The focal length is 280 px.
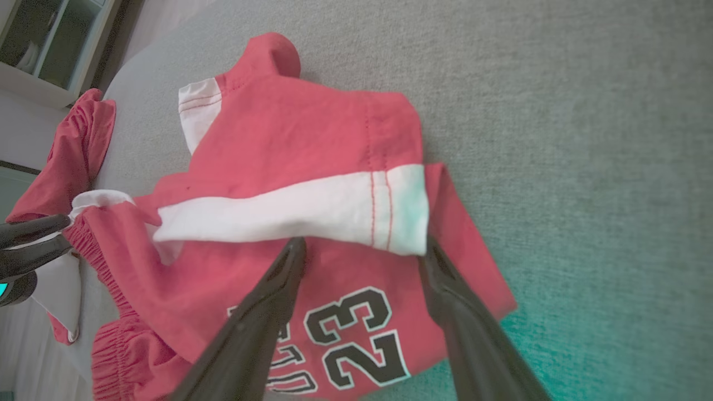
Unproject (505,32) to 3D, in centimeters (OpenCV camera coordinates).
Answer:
(6.3, -8.1, 11.3)

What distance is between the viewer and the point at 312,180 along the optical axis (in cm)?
9.6

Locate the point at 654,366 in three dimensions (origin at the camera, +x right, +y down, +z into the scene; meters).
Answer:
(0.088, 0.043, 0.076)

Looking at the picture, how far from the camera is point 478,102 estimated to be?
4.45 inches

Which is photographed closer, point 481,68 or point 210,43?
point 481,68

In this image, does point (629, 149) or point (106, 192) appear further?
point (106, 192)

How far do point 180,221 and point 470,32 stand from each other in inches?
6.29

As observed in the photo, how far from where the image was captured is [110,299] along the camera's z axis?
0.26 m

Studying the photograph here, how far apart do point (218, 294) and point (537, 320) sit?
121mm

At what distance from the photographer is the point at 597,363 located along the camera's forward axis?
82mm

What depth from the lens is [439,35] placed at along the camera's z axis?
5.05 inches

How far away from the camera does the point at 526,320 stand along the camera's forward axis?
0.305 ft

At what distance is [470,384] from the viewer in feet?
0.21

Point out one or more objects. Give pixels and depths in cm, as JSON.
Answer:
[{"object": "white-striped leg hem", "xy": [401, 217], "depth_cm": 8.5}]

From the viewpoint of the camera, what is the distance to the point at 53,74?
1.39 meters

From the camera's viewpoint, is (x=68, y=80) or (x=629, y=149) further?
(x=68, y=80)

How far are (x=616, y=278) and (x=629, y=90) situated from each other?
6.4cm

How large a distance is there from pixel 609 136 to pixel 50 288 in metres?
0.48
